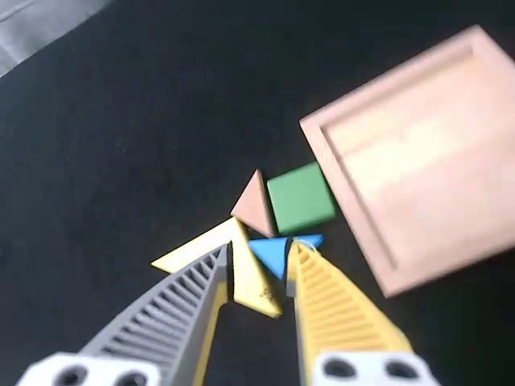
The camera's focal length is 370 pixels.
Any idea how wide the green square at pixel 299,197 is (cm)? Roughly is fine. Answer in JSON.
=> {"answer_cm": 4}
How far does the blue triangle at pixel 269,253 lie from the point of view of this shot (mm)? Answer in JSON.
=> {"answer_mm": 228}
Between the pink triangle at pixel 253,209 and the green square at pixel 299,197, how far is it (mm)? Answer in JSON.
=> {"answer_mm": 32}
